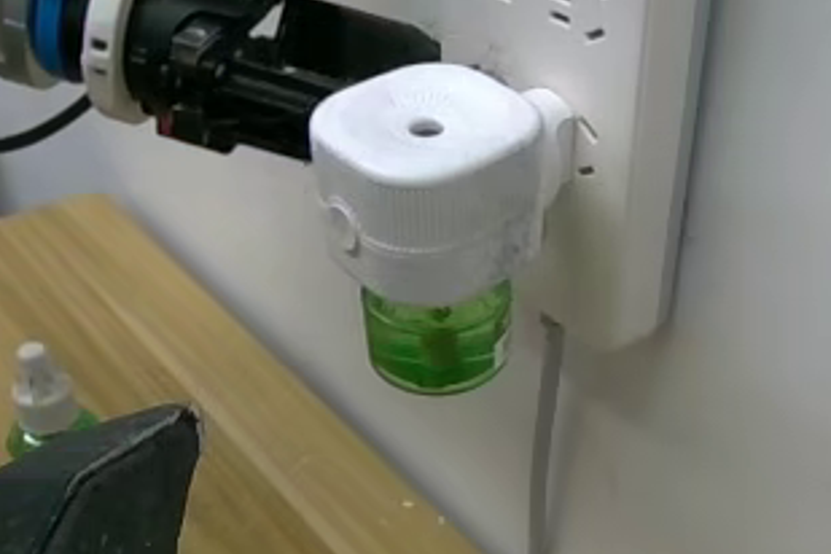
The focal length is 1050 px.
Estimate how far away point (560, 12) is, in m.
0.281
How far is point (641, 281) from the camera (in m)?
0.314
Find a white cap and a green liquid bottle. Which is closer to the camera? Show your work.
White cap: at (442, 162), depth ≈ 26.0 cm
Green liquid bottle: at (426, 350), depth ≈ 30.3 cm
Depths: 26.0 < 30.3
Closer to the camera: white cap
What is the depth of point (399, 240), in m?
0.270
